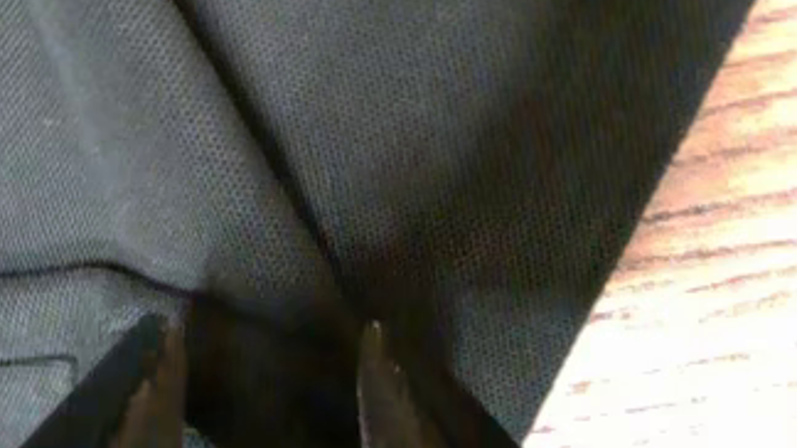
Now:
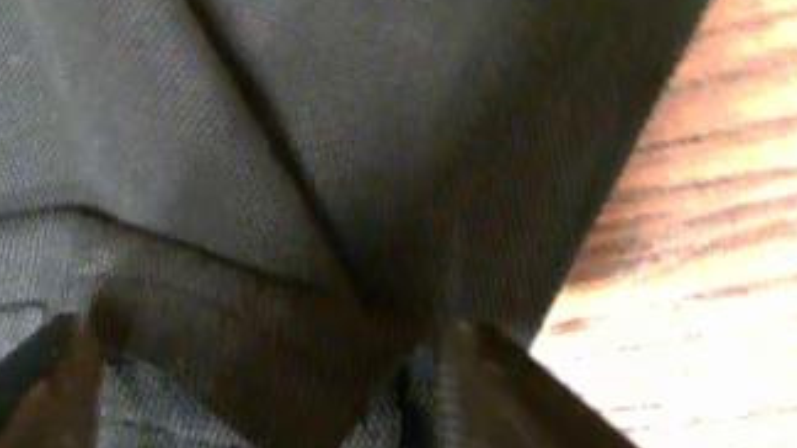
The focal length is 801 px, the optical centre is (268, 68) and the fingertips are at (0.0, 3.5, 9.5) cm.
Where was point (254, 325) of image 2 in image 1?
[281, 383]
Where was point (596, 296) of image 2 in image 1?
[604, 360]
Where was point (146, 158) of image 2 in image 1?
[176, 221]
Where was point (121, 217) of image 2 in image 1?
[149, 275]
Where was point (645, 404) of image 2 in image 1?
out of view
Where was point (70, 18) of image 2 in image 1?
[107, 88]
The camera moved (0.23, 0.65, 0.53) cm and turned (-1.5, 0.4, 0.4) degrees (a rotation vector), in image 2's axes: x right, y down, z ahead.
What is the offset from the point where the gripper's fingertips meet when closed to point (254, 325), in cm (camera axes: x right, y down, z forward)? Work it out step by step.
Same point in image 1: (281, 383)
Lens distortion: small
Corrected for the turn = (281, 383) rotated by (1.5, -0.4, -0.4) degrees = (277, 359)
Parallax in y = 359 − 325 = 34 px
Pixels from centre = 359 − 68 = 291 px
Depth = (focal length × move down − pixels from centre × move ahead) ÷ parallax = (801 × 0.65 − 291 × 0.53) ÷ 34 = (520.65 − 154.23) ÷ 34 = 366.42 ÷ 34 = 10.8 cm
Right of the camera = (x − centre x) × depth ÷ focal length = (254 − 268) × 10.8 ÷ 801 = -0.2 cm
Down from the camera = (y − centre y) × depth ÷ focal length = (325 − 68) × 10.8 ÷ 801 = 3.5 cm
Offset = (right, down, depth) − fingertips = (-0.2, 3.5, 10.8) − (0.0, 3.5, 9.5) = (-0.2, 0.0, 1.3) cm
Between the fingers? maybe
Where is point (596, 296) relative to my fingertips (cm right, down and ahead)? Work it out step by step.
Same point in image 1: (604, 360)
Lens distortion: small
Corrected for the turn = (604, 360) rotated by (1.5, -0.4, -0.4) degrees = (596, 333)
Parallax in y = 333 − 296 = 37 px
Pixels from centre = 333 − 68 = 265 px
Depth = (focal length × move down − pixels from centre × move ahead) ÷ parallax = (801 × 0.65 − 265 × 0.53) ÷ 37 = (520.65 − 140.45) ÷ 37 = 380.2 ÷ 37 = 10.3 cm
Right of the camera = (x − centre x) × depth ÷ focal length = (596 − 268) × 10.3 ÷ 801 = 4.2 cm
Down from the camera = (y − centre y) × depth ÷ focal length = (296 − 68) × 10.3 ÷ 801 = 2.9 cm
Offset = (right, down, depth) − fingertips = (4.2, 2.9, 10.3) − (0.0, 3.5, 9.5) = (4.2, -0.6, 0.8) cm
Between the fingers? maybe
